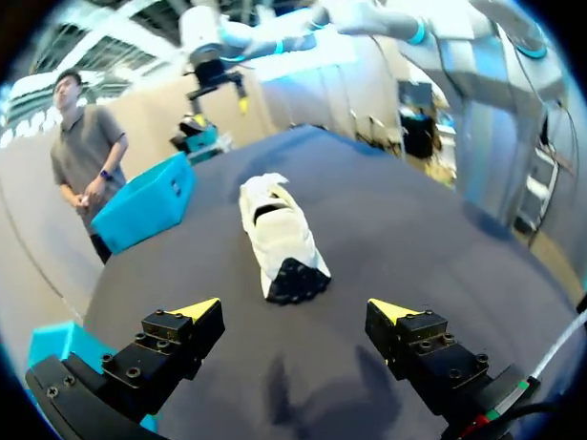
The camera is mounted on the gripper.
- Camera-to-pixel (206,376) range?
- 17.2 centimeters
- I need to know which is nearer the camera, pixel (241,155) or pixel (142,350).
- Pixel (142,350)
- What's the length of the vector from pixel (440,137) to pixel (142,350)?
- 225.6 centimeters
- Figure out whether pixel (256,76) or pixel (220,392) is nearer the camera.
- Pixel (220,392)
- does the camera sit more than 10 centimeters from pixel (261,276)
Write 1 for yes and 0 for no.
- 1
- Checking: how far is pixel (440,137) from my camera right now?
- 148.6 centimeters
